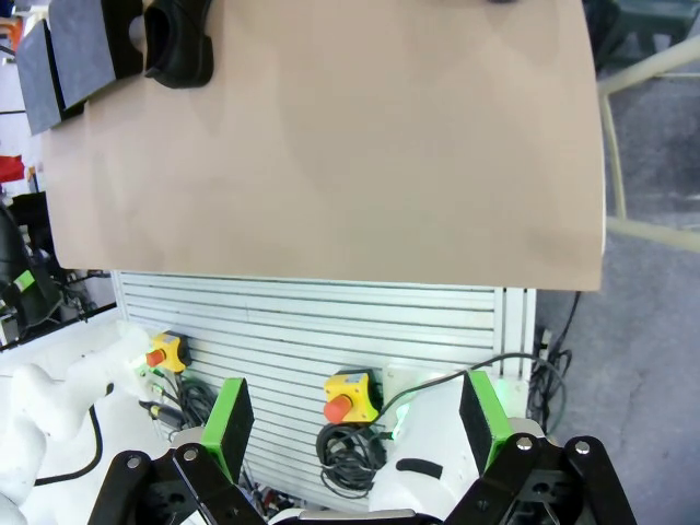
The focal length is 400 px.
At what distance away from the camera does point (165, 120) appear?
0.570 m

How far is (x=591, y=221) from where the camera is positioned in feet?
1.148

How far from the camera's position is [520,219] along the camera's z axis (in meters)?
0.384

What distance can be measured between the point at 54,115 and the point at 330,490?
3.334 ft

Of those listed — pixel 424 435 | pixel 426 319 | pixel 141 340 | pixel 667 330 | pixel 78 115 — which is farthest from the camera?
pixel 667 330

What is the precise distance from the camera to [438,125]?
39.7 cm

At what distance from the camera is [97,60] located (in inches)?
20.39

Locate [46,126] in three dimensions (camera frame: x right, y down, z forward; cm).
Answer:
(-68.1, -32.3, 66.7)

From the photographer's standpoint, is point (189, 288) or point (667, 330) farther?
point (667, 330)

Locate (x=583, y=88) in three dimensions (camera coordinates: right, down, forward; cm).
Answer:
(23.3, -18.0, 31.8)

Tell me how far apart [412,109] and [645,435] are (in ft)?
4.920

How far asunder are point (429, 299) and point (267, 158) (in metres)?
0.314

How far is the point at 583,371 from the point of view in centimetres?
118.0

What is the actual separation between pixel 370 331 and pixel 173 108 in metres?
0.491

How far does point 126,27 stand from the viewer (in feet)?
1.700

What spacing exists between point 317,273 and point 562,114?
0.348 meters

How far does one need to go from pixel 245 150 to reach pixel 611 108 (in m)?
1.119

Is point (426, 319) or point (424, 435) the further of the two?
point (426, 319)

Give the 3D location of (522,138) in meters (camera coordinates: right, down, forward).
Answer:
(0.175, -0.133, 0.361)

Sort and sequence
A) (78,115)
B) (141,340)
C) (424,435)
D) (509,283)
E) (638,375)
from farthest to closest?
(638,375), (141,340), (78,115), (424,435), (509,283)

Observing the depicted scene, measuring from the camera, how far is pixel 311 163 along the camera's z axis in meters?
0.475

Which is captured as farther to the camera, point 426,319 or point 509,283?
point 426,319

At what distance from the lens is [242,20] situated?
1.520 feet
